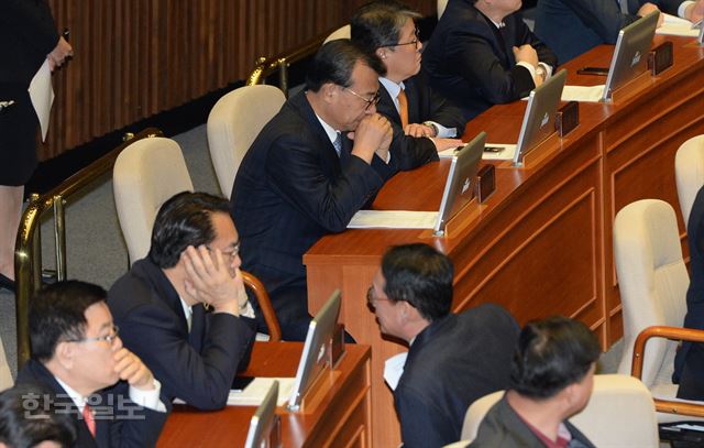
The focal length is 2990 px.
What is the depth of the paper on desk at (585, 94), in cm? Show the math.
Edges: (561, 94), (603, 93)
Physical size ≈ 18.5 cm
Apparent size = sqrt((603 - 561)^2 + (94 - 93)^2) = 42 px
Depth = focal length * physical size / apparent size = 2990 * 18.5 / 42 = 1317.0 cm
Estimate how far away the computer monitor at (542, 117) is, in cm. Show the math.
Edges: (565, 69), (515, 165)
Physical size ≈ 41.2 cm
Apparent size = sqrt((565 - 515)^2 + (165 - 69)^2) = 108 px
Depth = focal length * physical size / apparent size = 2990 * 41.2 / 108 = 1140.6 cm
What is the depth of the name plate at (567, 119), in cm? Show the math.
Edges: (567, 102), (567, 134)
Physical size ≈ 12.9 cm
Apparent size = 134 - 102 = 32 px
Depth = focal length * physical size / apparent size = 2990 * 12.9 / 32 = 1205.3 cm
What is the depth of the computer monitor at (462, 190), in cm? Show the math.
Edges: (484, 133), (436, 235)
Physical size ≈ 38.4 cm
Apparent size = sqrt((484 - 436)^2 + (235 - 133)^2) = 113 px
Depth = focal length * physical size / apparent size = 2990 * 38.4 / 113 = 1016.1 cm
